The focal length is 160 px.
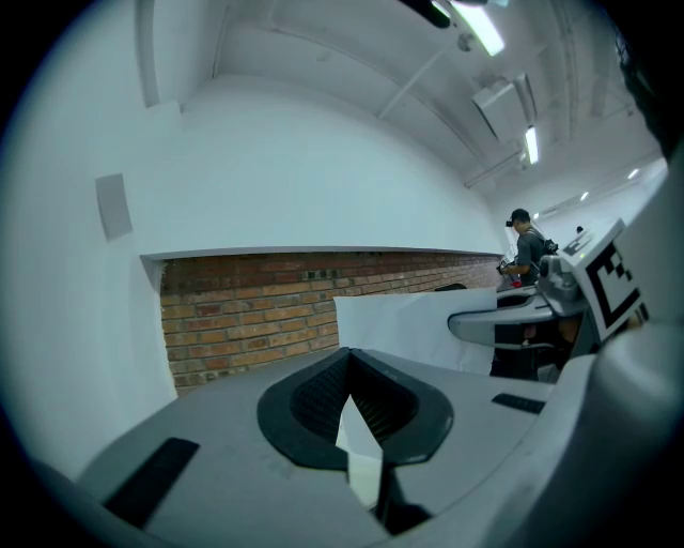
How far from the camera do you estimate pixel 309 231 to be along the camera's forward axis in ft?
2.339

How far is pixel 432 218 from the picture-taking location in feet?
4.299

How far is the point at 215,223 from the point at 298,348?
2.137 feet

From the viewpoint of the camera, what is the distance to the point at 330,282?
2.852 feet

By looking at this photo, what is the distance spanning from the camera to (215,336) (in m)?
0.552

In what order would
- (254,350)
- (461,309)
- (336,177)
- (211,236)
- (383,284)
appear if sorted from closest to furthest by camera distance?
(461,309)
(211,236)
(254,350)
(336,177)
(383,284)

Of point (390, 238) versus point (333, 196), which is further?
point (390, 238)

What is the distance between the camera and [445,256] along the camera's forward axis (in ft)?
5.049

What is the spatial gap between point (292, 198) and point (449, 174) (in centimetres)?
261.7

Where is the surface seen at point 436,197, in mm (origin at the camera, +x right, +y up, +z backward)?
(989, 807, -1505)

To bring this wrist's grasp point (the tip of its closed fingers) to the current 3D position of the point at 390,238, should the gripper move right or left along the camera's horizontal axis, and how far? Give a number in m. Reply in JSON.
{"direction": "right", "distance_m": 0.278}

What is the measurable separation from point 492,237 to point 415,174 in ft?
8.312

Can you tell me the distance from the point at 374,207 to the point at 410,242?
351mm

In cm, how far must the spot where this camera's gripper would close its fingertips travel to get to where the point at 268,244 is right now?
61.7

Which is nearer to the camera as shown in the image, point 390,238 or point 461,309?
point 461,309

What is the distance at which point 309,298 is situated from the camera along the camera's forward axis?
31.26 inches

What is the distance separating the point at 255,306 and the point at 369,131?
67.17 inches

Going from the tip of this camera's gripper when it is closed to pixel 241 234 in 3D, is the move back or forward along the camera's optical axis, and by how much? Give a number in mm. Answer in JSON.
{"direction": "forward", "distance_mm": 456}

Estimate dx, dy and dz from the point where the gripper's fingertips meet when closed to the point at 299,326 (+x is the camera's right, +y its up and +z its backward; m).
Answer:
(-0.221, -0.207, -0.627)

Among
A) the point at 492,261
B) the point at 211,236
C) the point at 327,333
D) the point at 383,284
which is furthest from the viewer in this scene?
the point at 492,261

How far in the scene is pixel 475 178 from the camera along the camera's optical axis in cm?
237.4

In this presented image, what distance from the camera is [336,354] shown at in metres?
0.098

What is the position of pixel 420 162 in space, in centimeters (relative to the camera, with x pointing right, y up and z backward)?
(89.7, 130.2, -158.2)

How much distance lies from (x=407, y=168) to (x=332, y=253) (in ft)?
3.953

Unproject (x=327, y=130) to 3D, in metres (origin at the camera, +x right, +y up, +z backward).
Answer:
(-0.121, 1.040, -0.949)

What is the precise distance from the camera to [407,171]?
52.46 inches
